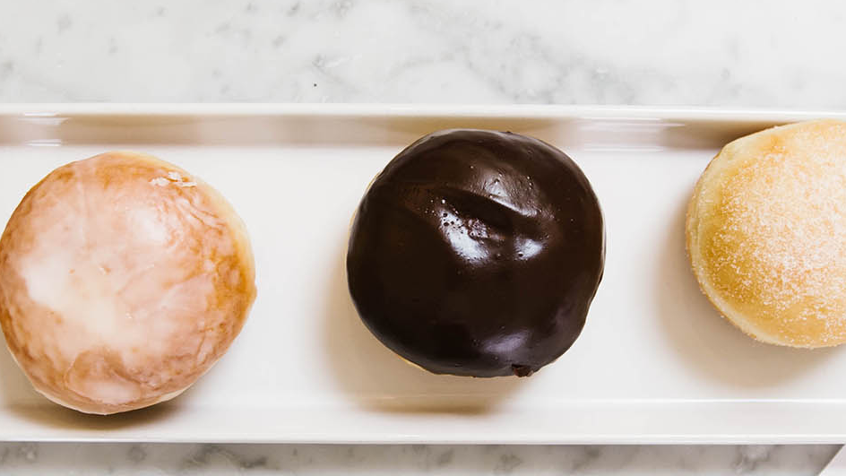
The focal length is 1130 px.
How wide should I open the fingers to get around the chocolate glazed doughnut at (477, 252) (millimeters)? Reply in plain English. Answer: From the image, the width of the chocolate glazed doughnut at (477, 252) is estimated at 87 mm.
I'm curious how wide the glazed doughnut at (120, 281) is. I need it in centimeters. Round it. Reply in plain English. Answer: Edge to edge, the glazed doughnut at (120, 281) spans 9 cm.
